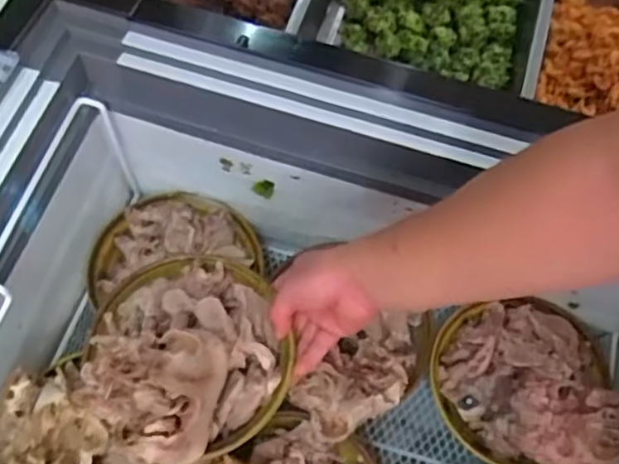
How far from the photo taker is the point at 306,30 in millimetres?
776

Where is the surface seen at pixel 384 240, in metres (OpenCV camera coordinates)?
(0.060, 0.007, 0.522)

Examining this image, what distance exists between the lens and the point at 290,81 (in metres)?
0.61

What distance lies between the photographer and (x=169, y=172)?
29.17 inches

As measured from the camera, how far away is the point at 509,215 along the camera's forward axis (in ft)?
1.43

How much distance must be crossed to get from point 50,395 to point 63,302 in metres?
0.15

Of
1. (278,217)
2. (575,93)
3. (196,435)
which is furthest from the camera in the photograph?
(278,217)

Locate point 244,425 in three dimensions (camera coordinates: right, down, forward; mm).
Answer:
(-60, 178, 591)

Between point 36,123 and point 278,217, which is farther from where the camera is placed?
point 278,217

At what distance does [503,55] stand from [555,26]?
0.08 m

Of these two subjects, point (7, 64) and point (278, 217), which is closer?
point (7, 64)

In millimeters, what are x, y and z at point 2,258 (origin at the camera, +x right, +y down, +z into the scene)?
(-274, 23, 572)

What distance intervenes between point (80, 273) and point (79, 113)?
0.19 m

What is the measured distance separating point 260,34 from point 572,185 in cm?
33.0

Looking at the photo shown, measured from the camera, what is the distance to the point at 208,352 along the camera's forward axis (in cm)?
55.5

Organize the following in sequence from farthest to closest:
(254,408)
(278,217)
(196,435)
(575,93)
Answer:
(278,217)
(575,93)
(254,408)
(196,435)

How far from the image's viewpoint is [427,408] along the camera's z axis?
756 mm

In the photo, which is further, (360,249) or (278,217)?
(278,217)

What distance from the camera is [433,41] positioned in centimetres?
72.5

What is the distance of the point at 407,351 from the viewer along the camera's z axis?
0.71m

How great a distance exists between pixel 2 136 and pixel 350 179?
1.059 feet

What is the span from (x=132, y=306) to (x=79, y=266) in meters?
0.15

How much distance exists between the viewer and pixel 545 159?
41.6cm
